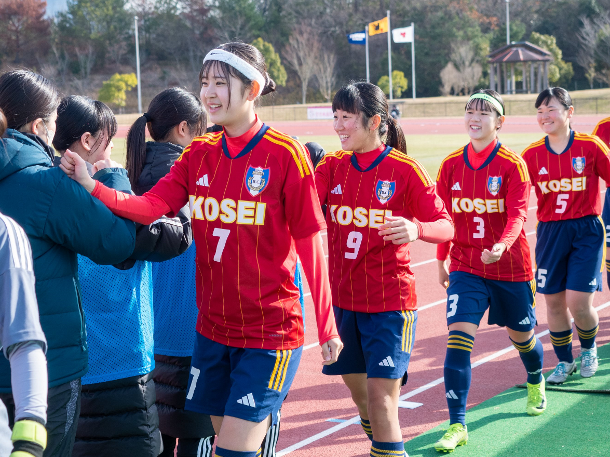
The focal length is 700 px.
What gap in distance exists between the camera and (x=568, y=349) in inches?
218

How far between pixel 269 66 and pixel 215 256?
5389 cm

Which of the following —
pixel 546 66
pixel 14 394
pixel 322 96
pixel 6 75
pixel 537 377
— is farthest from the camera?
pixel 322 96

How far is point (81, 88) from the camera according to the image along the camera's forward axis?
61.1m

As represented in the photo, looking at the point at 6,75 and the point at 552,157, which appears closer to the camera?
the point at 6,75

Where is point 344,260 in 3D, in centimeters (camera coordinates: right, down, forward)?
(20, 16, 361)

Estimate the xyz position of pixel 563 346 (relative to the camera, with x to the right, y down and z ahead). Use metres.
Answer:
(2.03, 0.93, 5.51)

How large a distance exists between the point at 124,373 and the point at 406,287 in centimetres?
144

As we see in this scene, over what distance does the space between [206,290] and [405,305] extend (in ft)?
3.74

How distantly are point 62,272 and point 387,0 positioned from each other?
245ft

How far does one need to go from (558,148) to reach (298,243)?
11.1 feet

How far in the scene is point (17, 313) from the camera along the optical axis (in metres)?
1.86

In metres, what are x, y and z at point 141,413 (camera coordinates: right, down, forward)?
(-0.67, 0.76, 2.88)

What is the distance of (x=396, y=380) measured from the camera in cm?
342

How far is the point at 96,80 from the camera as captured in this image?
65.0 metres

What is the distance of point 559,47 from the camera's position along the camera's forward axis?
220 feet

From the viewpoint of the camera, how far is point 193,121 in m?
3.40

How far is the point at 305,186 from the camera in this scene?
2721 millimetres

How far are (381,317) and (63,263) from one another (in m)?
1.67

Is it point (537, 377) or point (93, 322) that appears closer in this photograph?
point (93, 322)

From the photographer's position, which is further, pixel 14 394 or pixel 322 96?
pixel 322 96

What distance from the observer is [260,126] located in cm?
283

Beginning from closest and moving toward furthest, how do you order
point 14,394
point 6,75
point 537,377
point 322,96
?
1. point 14,394
2. point 6,75
3. point 537,377
4. point 322,96
